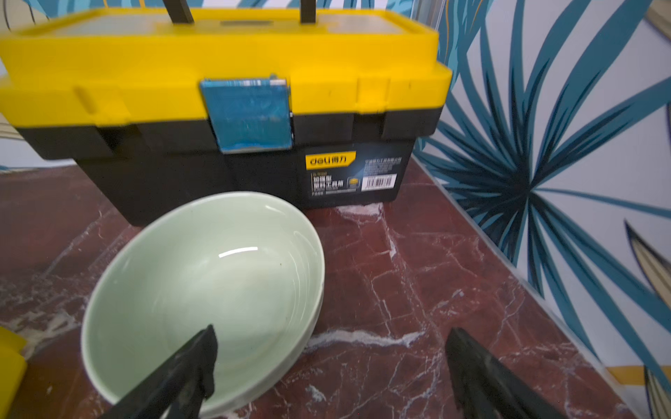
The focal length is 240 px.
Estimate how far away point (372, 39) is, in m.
0.19
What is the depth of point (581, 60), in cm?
21.4
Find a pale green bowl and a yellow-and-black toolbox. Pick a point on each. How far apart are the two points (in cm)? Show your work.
Pale green bowl: pixel (203, 287), depth ≈ 22.0 cm
Yellow-and-black toolbox: pixel (224, 91), depth ≈ 18.0 cm
Gap across the image ≈ 15.7 cm
Depth gap = 22.0 − 18.0 = 4.0 cm
Distance = √(gap across the image² + depth gap²) = √(15.7² + 4.0²) = 16.2 cm
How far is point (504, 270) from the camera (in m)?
0.25
